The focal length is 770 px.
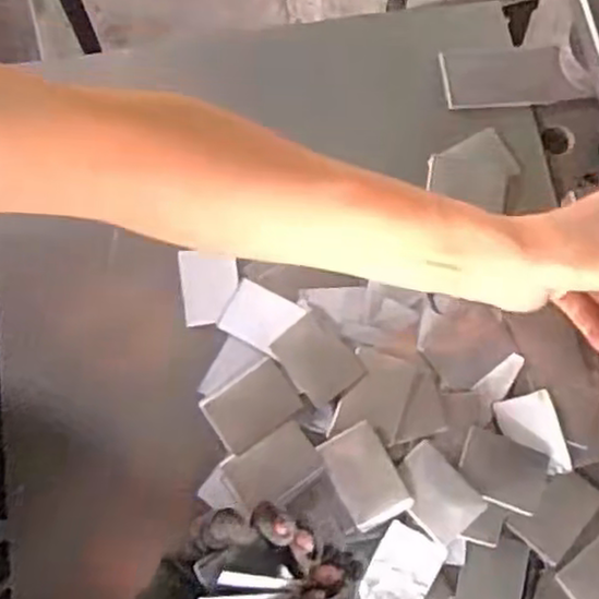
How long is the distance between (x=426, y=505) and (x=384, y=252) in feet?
0.497

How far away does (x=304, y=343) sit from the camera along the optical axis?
0.447m

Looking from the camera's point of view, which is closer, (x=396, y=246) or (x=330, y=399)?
(x=396, y=246)

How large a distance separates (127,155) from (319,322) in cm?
16.8

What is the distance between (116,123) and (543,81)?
1.012 ft

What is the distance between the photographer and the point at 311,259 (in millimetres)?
360

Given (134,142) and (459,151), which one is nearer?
(134,142)

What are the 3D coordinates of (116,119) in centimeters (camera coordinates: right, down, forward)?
(-7.6, -7.5, 32.3)

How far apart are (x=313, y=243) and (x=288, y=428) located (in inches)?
5.17

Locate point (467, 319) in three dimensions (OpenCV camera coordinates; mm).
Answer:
(98, 11, 448)

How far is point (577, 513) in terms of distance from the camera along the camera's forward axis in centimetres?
42.9

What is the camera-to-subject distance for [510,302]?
36.9 centimetres

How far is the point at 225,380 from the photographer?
0.449 m

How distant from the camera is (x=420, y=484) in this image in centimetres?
42.0

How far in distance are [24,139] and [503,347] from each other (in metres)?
0.281

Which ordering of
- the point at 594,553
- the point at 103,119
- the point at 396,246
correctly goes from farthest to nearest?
1. the point at 594,553
2. the point at 396,246
3. the point at 103,119

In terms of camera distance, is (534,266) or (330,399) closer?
(534,266)

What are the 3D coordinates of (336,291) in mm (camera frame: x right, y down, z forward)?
(22, -5, 458)

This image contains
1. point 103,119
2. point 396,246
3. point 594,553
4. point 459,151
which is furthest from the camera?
point 459,151

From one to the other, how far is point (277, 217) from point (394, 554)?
0.202 metres

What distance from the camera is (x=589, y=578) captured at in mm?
422

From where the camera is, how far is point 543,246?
349mm

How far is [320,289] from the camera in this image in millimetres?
458
